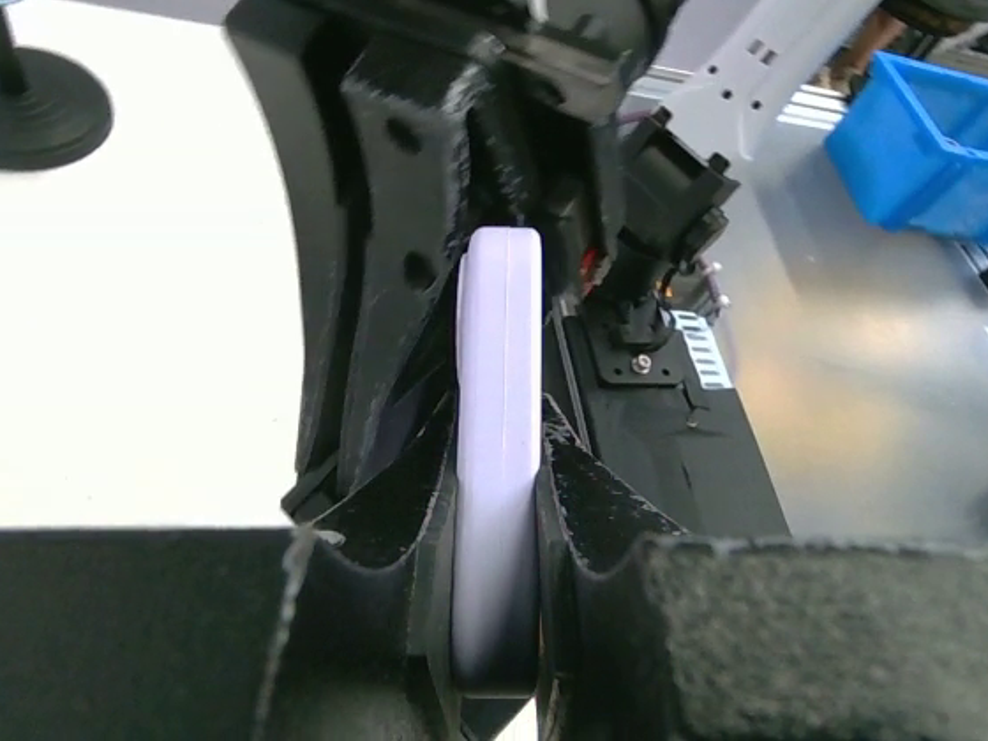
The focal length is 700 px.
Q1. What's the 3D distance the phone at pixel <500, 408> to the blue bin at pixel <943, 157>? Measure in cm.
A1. 70.0

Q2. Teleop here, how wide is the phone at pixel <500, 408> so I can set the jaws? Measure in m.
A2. 0.012

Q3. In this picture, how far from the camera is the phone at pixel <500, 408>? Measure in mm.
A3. 101

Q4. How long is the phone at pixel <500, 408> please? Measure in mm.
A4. 67

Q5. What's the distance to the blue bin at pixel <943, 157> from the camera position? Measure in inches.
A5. 25.3

